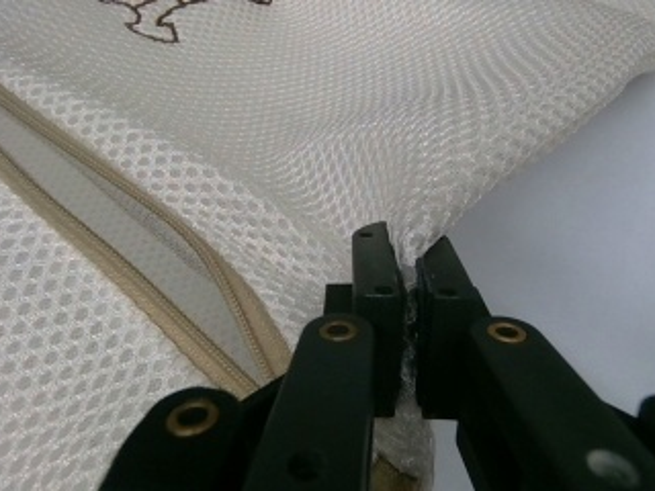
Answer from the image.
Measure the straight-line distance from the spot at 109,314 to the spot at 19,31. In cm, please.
17.1 cm

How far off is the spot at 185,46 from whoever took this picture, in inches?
8.4 in

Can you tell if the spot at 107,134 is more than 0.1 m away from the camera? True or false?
true

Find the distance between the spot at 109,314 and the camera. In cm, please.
12.1 cm

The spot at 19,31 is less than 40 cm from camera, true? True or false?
true

